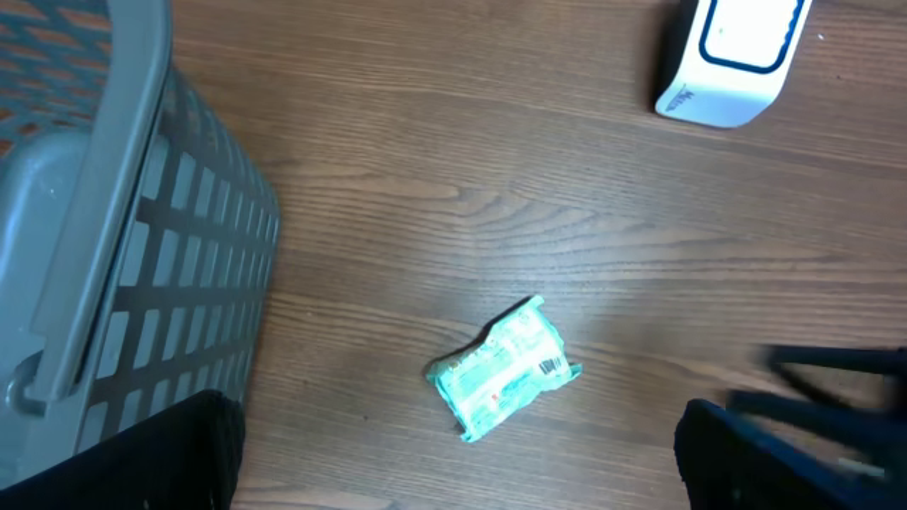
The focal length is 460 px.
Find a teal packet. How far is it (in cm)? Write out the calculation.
Pixel: (492, 377)
Edge pixels: (448, 404), (559, 334)
Size in the image = √((559 - 448)² + (404 - 334)²) = 131 px
Real size ≈ 11.0 cm
Distance from the camera = focal length · real size / size in the image = 460 · 11.0 / 131 = 38.6 cm
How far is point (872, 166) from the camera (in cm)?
44.5
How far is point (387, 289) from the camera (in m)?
0.415
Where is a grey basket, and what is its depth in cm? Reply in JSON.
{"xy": [118, 366], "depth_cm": 17.9}
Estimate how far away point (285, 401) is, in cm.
40.3
